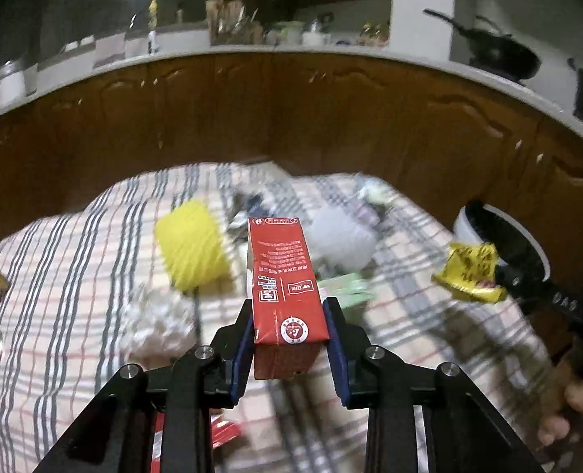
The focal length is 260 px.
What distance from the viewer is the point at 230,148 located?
57.23 inches

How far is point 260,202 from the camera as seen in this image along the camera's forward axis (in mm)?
311

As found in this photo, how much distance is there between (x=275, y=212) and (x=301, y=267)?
24.1 centimetres

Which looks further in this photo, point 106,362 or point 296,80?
point 296,80

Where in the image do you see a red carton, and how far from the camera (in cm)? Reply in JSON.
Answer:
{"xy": [284, 279], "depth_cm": 12.1}

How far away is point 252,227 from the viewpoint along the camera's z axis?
147 mm

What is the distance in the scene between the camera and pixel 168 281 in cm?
25.2

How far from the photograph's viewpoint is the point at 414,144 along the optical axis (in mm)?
745

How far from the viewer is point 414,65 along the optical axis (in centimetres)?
61.2

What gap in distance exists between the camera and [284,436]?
14.5 cm

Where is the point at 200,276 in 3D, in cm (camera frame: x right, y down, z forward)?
(-8.6, 3.8, 23.0)

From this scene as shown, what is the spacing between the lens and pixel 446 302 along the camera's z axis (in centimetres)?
24.7

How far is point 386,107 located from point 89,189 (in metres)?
1.49

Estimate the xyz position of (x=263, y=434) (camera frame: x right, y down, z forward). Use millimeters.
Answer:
(-20, 144, 145)

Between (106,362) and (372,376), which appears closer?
(372,376)

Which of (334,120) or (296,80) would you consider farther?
(296,80)

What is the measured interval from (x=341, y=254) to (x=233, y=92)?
1.34 meters
